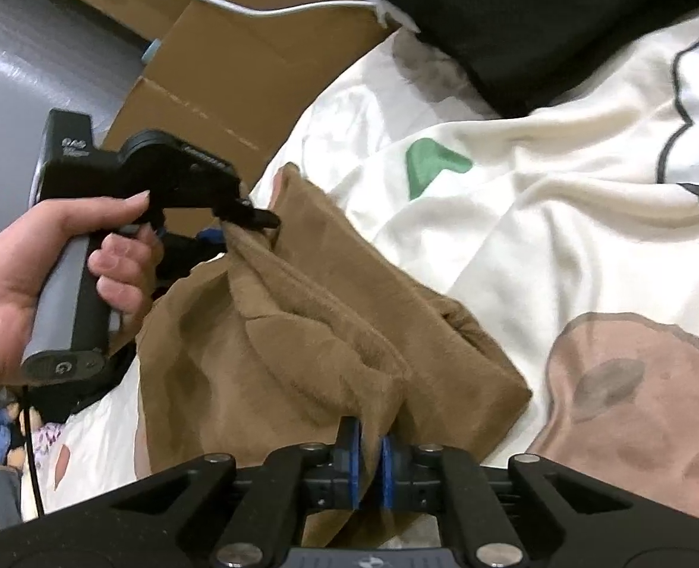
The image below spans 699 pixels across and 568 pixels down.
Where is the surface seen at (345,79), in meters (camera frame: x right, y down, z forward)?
(-0.007, -0.212, 0.425)

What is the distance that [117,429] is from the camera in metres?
0.547

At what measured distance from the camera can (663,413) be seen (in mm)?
109

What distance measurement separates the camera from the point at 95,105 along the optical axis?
0.553m

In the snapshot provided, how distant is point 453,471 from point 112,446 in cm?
61.8

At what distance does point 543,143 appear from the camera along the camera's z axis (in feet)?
0.665

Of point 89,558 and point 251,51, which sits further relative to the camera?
point 251,51

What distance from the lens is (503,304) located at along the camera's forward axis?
0.600 ft

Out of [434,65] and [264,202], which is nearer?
[434,65]

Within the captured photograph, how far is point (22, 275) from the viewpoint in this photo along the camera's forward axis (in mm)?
181

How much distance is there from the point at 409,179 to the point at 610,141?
137 millimetres

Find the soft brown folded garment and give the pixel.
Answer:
[318,348]

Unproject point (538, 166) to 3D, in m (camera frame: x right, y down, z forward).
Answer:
(0.093, -0.061, 0.202)

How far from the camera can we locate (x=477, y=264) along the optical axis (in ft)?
0.654

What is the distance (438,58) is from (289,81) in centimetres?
21.5

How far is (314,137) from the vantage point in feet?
1.329

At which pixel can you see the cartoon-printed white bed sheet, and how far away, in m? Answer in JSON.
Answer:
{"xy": [585, 229], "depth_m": 0.161}

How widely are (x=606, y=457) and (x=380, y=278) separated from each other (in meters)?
0.134

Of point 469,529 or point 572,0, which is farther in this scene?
point 572,0
